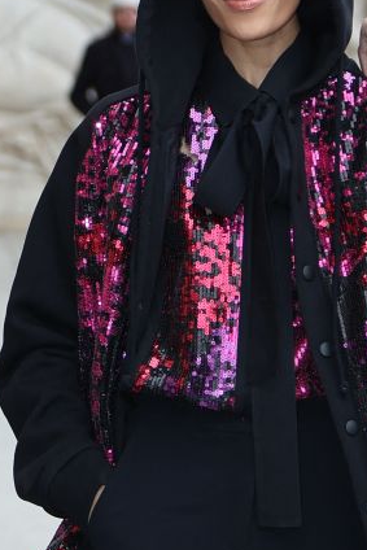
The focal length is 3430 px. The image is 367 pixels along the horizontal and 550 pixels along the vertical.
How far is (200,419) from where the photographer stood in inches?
170

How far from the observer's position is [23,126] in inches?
1034

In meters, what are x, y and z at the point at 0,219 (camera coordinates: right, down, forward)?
(-1.39, -0.42, 26.07)

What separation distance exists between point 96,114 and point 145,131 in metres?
0.11

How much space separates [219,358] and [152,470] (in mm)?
165

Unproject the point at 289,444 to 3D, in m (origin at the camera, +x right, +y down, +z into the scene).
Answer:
(0.13, 0.21, 4.26)

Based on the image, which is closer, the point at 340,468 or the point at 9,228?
the point at 340,468

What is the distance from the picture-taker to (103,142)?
4617 millimetres

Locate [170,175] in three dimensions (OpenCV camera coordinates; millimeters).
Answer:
(-17, -130, 4476)

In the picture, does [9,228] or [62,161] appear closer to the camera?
[62,161]

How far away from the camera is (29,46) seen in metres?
26.3

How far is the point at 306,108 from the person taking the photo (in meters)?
4.55

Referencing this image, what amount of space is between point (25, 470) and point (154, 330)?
0.28m

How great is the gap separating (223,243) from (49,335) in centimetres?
35

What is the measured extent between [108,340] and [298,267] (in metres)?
0.29

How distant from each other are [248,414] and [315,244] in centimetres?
26

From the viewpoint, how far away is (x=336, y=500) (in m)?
4.33

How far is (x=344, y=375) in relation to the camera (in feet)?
14.2

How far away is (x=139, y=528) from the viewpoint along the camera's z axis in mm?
4283

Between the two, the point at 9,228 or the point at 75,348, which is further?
the point at 9,228

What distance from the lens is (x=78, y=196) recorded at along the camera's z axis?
4.61 metres
